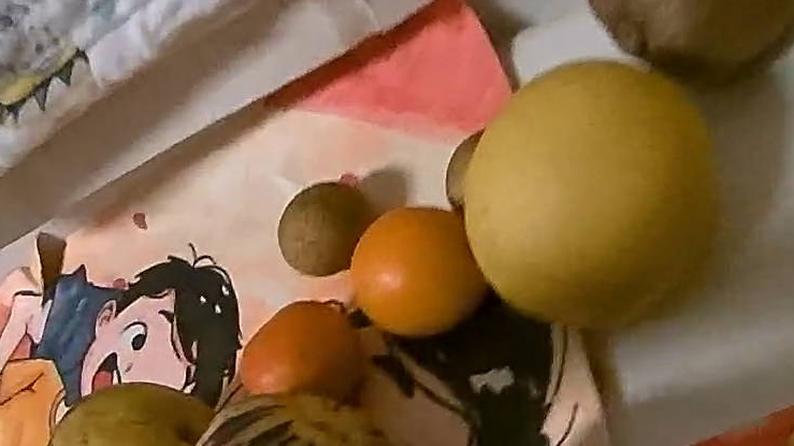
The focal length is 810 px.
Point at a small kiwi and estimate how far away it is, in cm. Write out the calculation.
Position in the image: (327, 218)
Opposite edges: (299, 272), (343, 182)
Size in pixels = sqrt((343 - 299)**2 + (272 - 182)**2) = 100 px
Real size ~ 3.0 cm
Distance from the camera = focal length * real size / size in pixels = 810 * 3.0 / 100 = 24.3 cm
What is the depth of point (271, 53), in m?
0.240
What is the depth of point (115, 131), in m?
0.259
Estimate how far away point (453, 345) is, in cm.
21.0
